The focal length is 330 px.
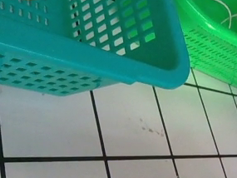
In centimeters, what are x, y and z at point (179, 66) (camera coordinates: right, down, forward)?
(4.1, -1.4, 23.1)

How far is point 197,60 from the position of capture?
17.22 inches

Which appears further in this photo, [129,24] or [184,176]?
[184,176]

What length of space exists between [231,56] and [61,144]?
10.21 inches

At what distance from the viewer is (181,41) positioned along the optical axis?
0.817ft

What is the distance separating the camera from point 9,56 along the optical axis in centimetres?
18.7

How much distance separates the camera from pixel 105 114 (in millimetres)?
317

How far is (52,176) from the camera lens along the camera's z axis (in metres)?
0.246

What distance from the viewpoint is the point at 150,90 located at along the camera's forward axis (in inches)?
15.19

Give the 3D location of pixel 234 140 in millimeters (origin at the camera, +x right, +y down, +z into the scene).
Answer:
(164, 74, 477)

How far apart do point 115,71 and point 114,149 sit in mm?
139

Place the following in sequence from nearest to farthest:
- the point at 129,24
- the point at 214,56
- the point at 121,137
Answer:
the point at 129,24 < the point at 121,137 < the point at 214,56

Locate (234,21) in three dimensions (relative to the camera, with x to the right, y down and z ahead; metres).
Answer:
(0.216, -0.125, 0.655)

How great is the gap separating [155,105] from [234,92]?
219 mm

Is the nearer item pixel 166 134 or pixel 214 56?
pixel 166 134

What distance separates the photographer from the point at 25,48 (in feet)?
0.478

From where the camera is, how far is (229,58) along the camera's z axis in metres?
0.430

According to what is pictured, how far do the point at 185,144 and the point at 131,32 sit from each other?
0.175m

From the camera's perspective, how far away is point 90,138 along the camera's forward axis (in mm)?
290

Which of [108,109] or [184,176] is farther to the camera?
[184,176]

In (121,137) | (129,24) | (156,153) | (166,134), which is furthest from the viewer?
(166,134)
